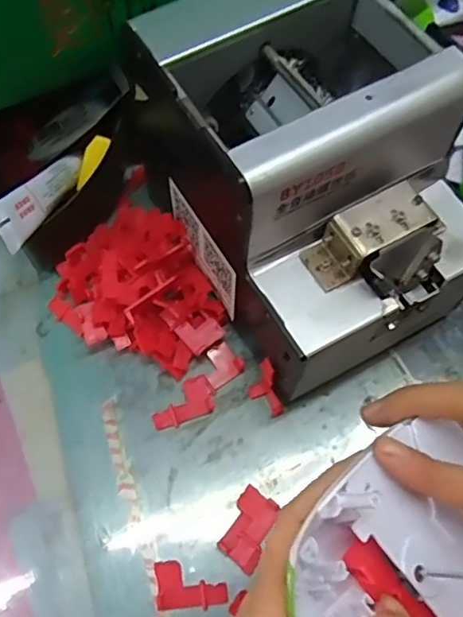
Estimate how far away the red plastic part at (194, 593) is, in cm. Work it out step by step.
Edges: (156, 586), (227, 586)
Physical size ≈ 3.7 cm
Size in pixels = 227 - 156 = 71 px
Focal length ≈ 560 px
Distance from the camera = focal length * physical size / size in pixels = 560 * 3.7 / 71 = 29.2 cm
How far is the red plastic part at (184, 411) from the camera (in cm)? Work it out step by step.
Edges: (152, 417), (215, 391)
Physical size ≈ 4.1 cm
Size in pixels = sqrt((215 - 152)^2 + (417 - 391)^2) = 68 px
Distance from the camera = focal length * physical size / size in pixels = 560 * 4.1 / 68 = 33.8 cm
